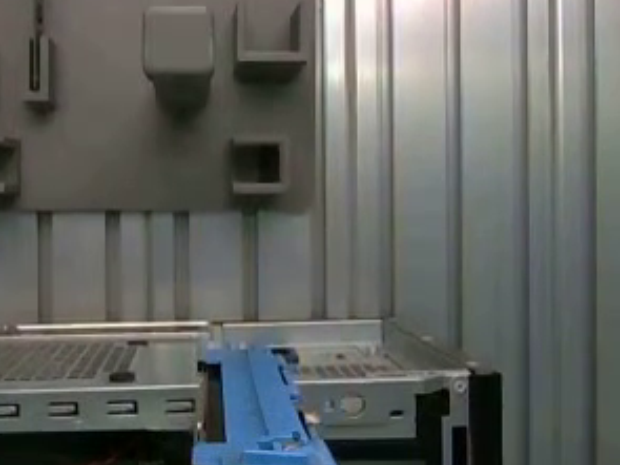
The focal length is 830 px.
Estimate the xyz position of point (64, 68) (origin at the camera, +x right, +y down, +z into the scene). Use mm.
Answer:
(-140, -94, 461)

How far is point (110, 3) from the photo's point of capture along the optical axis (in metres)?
0.463

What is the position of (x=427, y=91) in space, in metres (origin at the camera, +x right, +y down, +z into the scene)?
(0.068, -0.083, 0.498)

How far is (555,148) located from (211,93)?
8.09 inches

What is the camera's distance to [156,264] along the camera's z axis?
478 millimetres

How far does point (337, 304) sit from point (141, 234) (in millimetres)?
121

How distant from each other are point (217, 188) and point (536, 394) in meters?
0.224

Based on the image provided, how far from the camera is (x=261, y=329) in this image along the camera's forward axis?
0.474 metres

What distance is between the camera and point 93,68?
46.3cm

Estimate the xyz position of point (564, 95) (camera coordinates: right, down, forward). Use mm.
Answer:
(148, -81, 509)

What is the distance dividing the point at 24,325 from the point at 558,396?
0.315 m

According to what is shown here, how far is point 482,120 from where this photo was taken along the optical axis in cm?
50.2

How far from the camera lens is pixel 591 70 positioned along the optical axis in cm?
51.1

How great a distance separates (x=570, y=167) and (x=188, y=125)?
227 mm

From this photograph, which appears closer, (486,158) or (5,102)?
(5,102)

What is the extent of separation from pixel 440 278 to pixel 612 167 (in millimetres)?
122

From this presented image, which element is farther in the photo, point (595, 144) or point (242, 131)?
point (595, 144)

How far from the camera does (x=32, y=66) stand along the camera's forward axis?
0.439 metres

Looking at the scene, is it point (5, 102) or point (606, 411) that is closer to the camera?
point (5, 102)

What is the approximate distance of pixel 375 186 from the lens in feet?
1.622

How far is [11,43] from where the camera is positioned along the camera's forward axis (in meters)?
0.456
